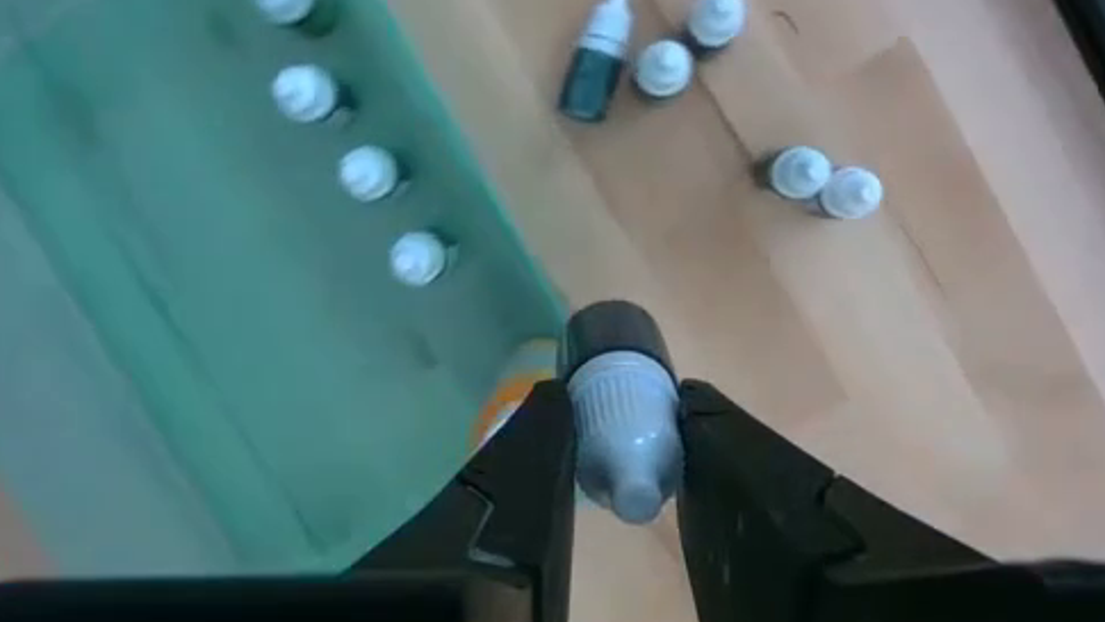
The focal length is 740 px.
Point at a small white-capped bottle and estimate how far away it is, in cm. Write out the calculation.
Location: (850, 197)
Opposite edges: (836, 218), (868, 171)
Span in the image = sqrt((868 - 836)^2 + (218 - 171)^2) = 57 px
Actual span ≈ 1.9 cm
Distance from the camera = focal length * actual span / span in the image = 740 * 1.9 / 57 = 24.7 cm
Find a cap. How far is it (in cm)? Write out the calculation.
Location: (664, 64)
Opposite edges: (642, 91), (684, 49)
Span in the image = sqrt((684 - 642)^2 + (91 - 49)^2) = 59 px
Actual span ≈ 2.0 cm
Distance from the camera = focal length * actual span / span in the image = 740 * 2.0 / 59 = 25.1 cm
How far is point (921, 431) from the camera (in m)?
0.30
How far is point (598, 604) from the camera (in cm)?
30.8
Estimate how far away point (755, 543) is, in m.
0.07
